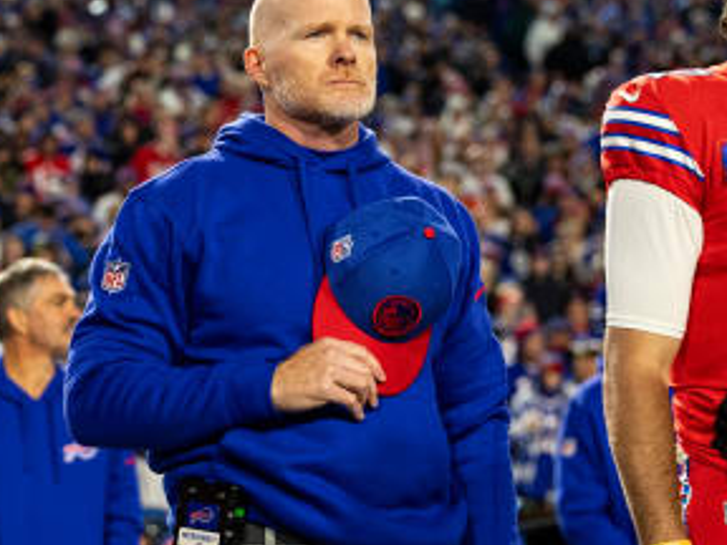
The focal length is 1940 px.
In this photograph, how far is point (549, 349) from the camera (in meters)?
13.4

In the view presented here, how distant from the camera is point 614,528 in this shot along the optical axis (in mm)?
6718

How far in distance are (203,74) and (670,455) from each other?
16060 millimetres

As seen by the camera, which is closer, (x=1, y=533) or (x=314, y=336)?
(x=314, y=336)

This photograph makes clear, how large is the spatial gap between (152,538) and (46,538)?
3510 mm

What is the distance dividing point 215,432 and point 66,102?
13855 mm

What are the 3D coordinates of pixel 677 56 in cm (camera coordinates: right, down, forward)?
(383, -264, 2384)

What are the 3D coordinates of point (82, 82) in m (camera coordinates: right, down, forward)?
(-2.70, -1.83, 18.51)

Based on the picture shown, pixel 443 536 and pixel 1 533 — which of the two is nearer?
pixel 443 536

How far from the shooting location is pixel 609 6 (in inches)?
996

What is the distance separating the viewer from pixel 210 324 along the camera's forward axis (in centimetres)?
338

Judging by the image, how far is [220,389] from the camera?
3233 mm

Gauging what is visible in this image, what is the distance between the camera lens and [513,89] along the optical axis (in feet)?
74.4

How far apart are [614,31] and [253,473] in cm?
2175

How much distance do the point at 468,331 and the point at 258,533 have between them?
1.83ft

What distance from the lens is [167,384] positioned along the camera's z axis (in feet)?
10.7

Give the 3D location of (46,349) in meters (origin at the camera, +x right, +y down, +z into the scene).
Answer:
(-0.99, 0.24, 6.00)

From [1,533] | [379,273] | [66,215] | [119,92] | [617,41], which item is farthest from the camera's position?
[617,41]

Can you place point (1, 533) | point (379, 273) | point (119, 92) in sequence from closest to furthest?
point (379, 273) → point (1, 533) → point (119, 92)

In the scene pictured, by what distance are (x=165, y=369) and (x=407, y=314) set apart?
1.40 ft

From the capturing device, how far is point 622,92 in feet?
11.4

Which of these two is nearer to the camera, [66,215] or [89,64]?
[66,215]

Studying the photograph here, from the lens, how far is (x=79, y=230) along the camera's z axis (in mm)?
13333
